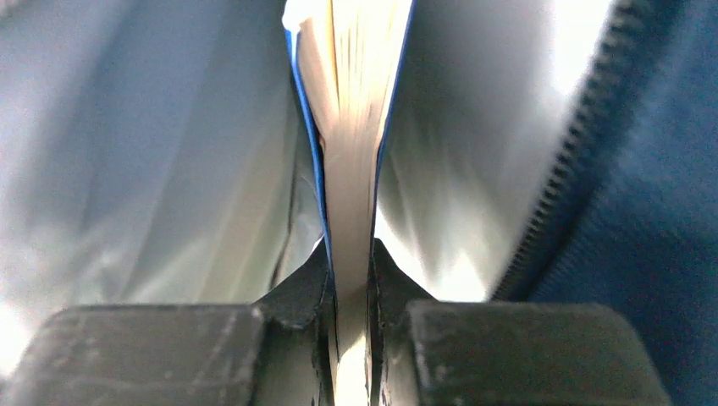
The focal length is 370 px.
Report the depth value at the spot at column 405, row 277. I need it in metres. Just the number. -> 0.099
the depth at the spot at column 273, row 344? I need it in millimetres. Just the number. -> 41
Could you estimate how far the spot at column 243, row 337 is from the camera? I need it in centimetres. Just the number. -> 3.5
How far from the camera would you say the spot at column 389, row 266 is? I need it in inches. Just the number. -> 4.2
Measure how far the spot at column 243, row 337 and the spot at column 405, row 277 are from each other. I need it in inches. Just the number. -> 2.7
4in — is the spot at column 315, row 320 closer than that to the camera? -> yes
